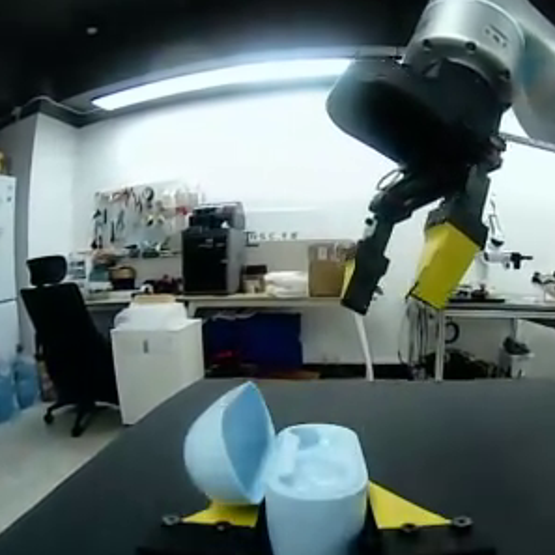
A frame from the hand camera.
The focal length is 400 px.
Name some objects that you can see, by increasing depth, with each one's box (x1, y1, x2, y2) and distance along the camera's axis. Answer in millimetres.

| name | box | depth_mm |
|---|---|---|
| black office chair | [21, 256, 120, 437] | 2048 |
| white cabinet | [110, 320, 204, 424] | 2058 |
| cardboard box | [308, 241, 355, 297] | 2401 |

